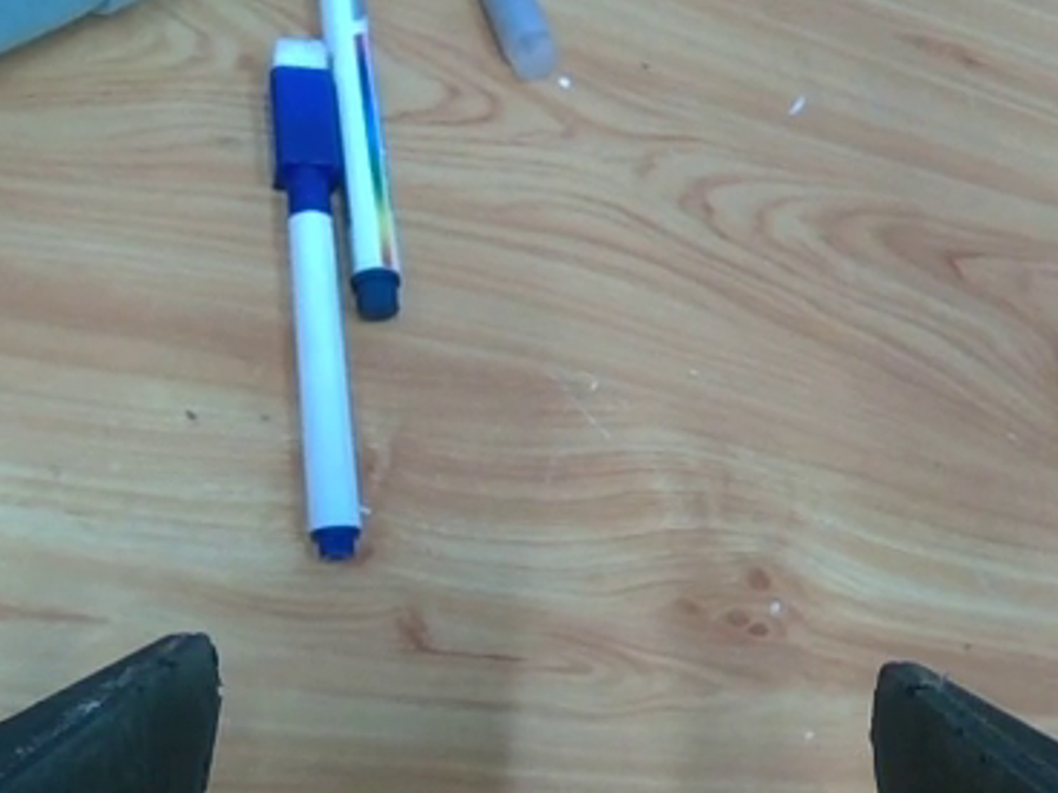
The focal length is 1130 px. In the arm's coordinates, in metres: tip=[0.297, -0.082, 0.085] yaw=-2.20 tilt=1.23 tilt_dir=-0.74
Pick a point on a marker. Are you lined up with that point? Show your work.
Marker: pixel (309, 162)
Where the gripper would land, going straight down: (425, 757)
Error right in the picture ≈ -0.035 m
Error up in the picture ≈ 0.116 m
Picture right, in the arm's axes = (cos(yaw), sin(yaw)) = (cos(-2.20), sin(-2.20)) = (-0.589, -0.808)
Picture up, in the arm's axes = (-sin(yaw), cos(yaw)) = (0.808, -0.589)
Move = error right * picture right + error up * picture up = -0.035 * (-0.589, -0.808) + 0.116 * (0.808, -0.589) = (0.114, -0.040) m
Target = tip + move = (0.297, -0.082) + (0.114, -0.040) = (0.411, -0.122) m
Distance to move = sqrt(0.114^2 + (-0.040)^2) = 0.121 m
Lined up (within 0.02 m)? 0.121 >= 0.02, so no
